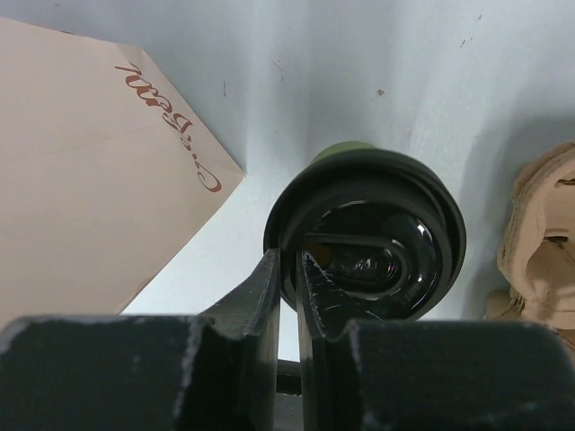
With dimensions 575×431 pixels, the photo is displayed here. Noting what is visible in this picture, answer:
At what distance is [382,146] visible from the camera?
247 mm

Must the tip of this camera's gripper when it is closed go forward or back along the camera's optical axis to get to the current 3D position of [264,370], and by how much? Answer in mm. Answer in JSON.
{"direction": "back", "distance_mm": 77}

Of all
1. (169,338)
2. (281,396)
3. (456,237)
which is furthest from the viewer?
(281,396)

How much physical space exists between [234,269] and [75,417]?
0.270m

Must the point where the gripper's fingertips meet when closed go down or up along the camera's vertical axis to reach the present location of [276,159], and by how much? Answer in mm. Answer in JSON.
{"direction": "up", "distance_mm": 60}

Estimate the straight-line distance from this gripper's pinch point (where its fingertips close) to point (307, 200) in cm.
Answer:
2.6

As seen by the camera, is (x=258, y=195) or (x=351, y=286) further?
(x=258, y=195)

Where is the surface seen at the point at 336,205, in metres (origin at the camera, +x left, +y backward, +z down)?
(-0.019, -0.147, -0.005)

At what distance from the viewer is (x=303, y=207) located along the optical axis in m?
0.150

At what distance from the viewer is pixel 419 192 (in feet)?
0.498

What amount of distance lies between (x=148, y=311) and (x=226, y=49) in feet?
0.767

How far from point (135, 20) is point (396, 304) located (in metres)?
0.234

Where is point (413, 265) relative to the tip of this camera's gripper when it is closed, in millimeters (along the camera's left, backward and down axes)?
(-55, -4, 4)

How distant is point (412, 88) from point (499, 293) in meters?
0.178

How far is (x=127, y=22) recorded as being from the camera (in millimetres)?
226

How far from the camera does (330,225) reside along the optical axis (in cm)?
15.3

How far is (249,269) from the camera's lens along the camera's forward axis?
296 mm

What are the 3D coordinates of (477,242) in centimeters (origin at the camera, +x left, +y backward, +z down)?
(-14.5, -27.2, 1.9)

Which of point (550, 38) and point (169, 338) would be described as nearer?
point (169, 338)

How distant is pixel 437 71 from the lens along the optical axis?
22.6cm

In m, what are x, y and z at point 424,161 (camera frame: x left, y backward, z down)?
(-0.095, -0.249, -0.041)

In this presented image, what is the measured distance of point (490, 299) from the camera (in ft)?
0.914

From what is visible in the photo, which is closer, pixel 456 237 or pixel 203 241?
pixel 456 237

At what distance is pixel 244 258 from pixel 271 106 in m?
0.123

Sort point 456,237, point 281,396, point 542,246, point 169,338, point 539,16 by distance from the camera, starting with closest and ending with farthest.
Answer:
point 169,338 → point 456,237 → point 539,16 → point 542,246 → point 281,396

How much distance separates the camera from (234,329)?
70mm

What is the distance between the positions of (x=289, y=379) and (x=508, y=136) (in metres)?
0.285
